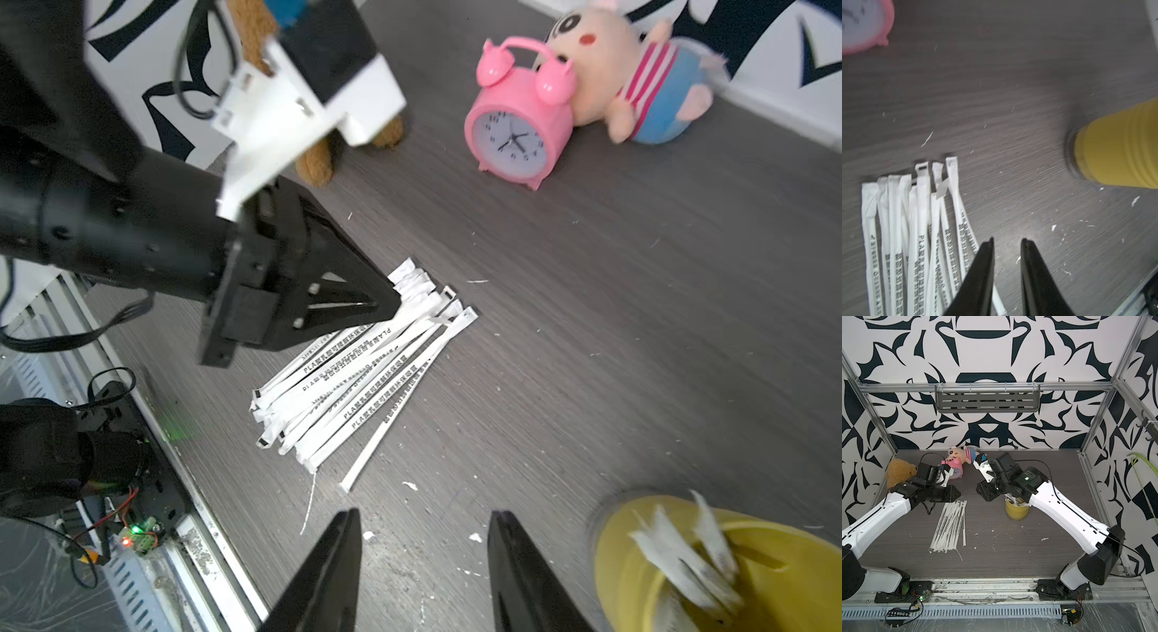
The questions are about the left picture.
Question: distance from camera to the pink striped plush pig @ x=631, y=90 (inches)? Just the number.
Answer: 13.7

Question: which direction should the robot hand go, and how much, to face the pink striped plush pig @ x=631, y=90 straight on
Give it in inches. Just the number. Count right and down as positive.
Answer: 7.5, -4.8

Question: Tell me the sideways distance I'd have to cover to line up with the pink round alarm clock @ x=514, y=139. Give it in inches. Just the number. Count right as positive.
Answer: 3.3

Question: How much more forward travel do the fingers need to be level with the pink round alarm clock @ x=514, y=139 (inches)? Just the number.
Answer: 13.7

